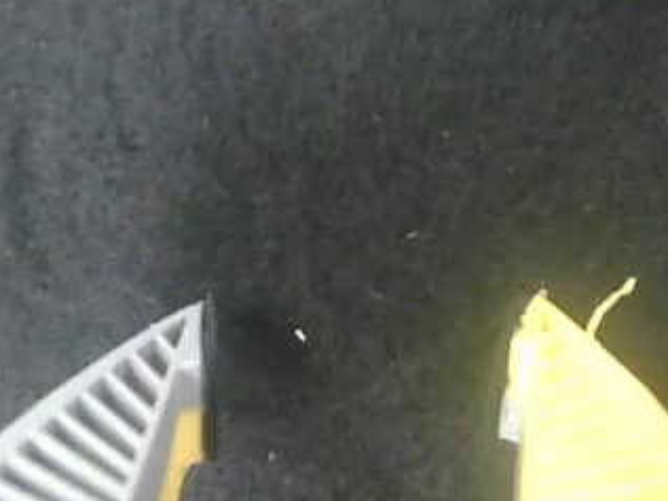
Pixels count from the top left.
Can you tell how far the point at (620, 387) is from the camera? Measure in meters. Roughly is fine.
0.10 meters
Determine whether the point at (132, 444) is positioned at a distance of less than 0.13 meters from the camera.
yes
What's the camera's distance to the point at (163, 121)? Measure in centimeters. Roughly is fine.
12 centimeters
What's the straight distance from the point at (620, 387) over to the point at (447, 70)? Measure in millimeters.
43 millimeters
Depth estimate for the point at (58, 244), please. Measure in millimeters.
119 millimeters
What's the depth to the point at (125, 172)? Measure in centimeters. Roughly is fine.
12 centimeters
